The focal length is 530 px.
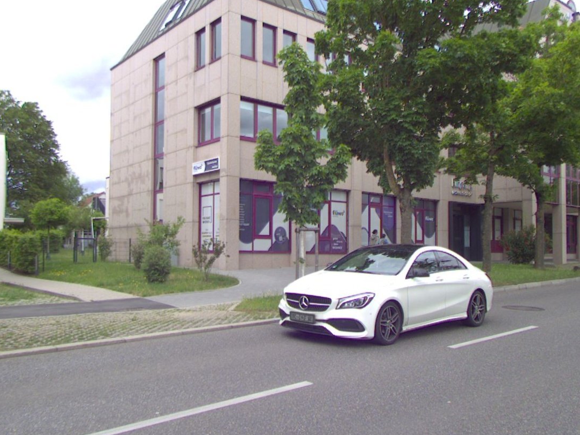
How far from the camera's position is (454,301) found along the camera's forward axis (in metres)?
9.15

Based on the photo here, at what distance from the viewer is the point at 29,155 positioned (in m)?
50.3

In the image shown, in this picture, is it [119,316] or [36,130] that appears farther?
[36,130]

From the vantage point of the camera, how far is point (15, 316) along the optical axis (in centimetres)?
983

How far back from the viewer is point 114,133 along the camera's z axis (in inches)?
1177

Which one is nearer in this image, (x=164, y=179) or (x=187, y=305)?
(x=187, y=305)

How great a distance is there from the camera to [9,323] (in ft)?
28.6

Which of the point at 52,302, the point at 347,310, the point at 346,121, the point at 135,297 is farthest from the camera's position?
the point at 346,121

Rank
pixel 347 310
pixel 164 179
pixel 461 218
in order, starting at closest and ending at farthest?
pixel 347 310 < pixel 164 179 < pixel 461 218

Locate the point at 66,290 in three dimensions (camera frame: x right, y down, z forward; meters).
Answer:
(-6.58, 2.07, 14.96)

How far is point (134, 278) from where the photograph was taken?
17299mm

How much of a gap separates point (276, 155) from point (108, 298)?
556 centimetres

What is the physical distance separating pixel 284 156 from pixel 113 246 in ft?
64.3

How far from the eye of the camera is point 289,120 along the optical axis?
43.6 ft

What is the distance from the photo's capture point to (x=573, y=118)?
22.0 m

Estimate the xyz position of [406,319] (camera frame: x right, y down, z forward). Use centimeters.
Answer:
(169, 145, 808)

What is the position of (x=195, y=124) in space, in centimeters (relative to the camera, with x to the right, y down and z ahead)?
(-421, -399, 2341)

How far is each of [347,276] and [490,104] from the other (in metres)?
11.7

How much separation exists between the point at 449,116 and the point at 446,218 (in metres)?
14.1

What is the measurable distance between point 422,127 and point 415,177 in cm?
178

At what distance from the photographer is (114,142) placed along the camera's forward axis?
29855 millimetres

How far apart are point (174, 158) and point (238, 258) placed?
6.26 m

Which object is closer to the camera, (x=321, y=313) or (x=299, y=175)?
(x=321, y=313)
